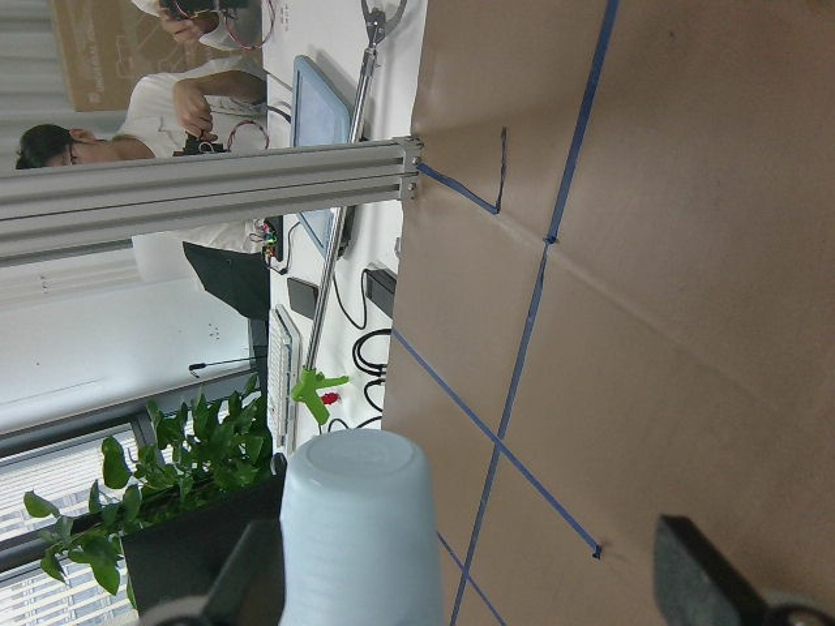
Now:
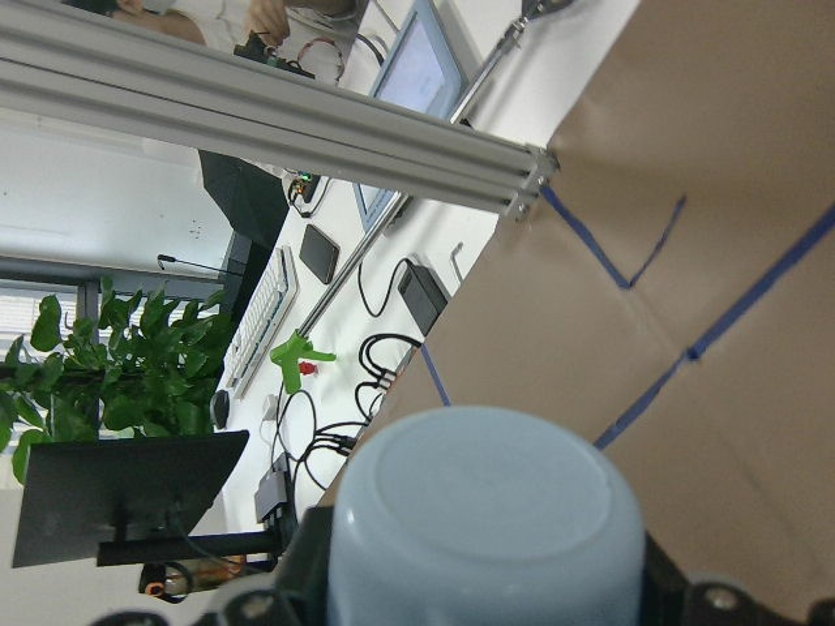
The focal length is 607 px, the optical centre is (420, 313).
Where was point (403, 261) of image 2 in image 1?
[364, 272]
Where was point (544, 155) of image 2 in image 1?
[409, 141]
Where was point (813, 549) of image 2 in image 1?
[668, 338]
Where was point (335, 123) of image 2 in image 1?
[232, 177]
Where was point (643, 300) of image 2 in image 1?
[509, 215]
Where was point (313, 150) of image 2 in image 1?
[225, 203]
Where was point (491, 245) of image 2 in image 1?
[405, 226]
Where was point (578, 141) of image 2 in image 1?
[428, 120]
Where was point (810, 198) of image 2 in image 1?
[571, 92]
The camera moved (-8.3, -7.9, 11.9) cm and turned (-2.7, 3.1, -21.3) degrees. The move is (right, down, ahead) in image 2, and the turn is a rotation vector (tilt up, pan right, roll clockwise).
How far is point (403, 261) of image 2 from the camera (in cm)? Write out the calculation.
Match in image 1: (364, 272)
Lens distortion: small
With the camera's turn undone = (364, 272) rotated by (2.7, -3.1, 21.3) degrees = (355, 220)
Shift in x = 355 − 403 = -48 px
Pixels from centre = 355 − 420 = -65 px
Depth = (focal length × move right − pixels from centre × move ahead) / shift = (607 × (-8.3) − (-65) × 11.9) / (-48) = (-5038.1 − (-773.5)) / (-48) = -4264.6 / (-48) = 88.8 cm
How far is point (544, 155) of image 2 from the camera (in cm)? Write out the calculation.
Match in image 1: (409, 141)
Lens distortion: small
With the camera's turn undone = (409, 141) rotated by (2.7, -3.1, 21.3) degrees = (446, 112)
Shift in x = 446 − 544 = -98 px
Pixels from centre = 446 − 420 = 26 px
Depth = (focal length × move right − pixels from centre × move ahead) / shift = (607 × (-8.3) − 26 × 11.9) / (-98) = (-5038.1 − 309.4) / (-98) = -5347.5 / (-98) = 54.6 cm
